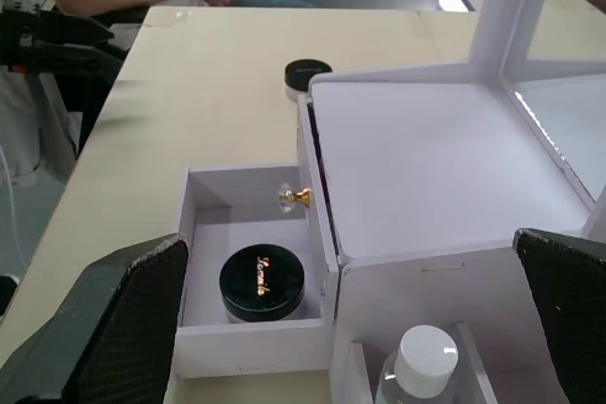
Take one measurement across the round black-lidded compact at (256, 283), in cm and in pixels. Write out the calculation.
Real size ≈ 5.1 cm
Endpoints: (219, 283), (303, 283)
Apparent size = 303 - 219 = 84 px
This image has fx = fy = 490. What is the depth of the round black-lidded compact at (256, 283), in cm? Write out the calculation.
Depth = focal length × real size / apparent size = 490 × 5.1 / 84 = 29.8 cm
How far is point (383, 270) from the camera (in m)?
0.213
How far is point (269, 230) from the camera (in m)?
0.363
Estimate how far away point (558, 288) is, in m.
0.087
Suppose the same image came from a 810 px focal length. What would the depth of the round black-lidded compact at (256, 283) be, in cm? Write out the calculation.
Depth = focal length × real size / apparent size = 810 × 5.1 / 84 = 49.2 cm
